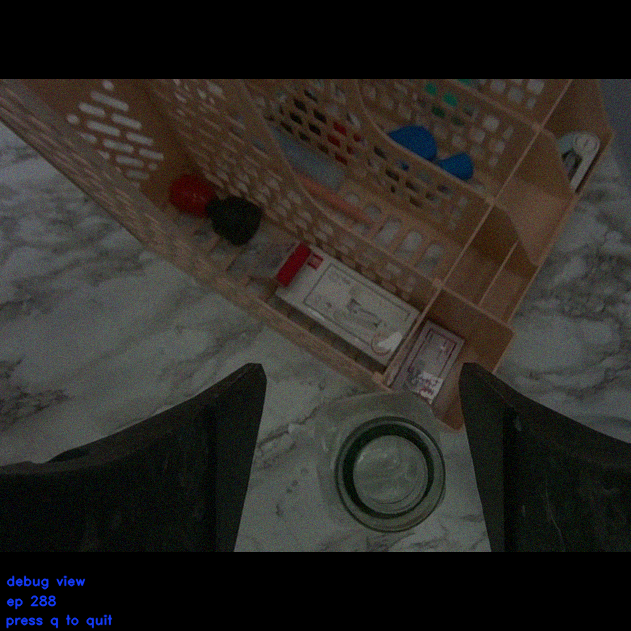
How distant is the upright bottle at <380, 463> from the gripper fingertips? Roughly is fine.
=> 4 cm
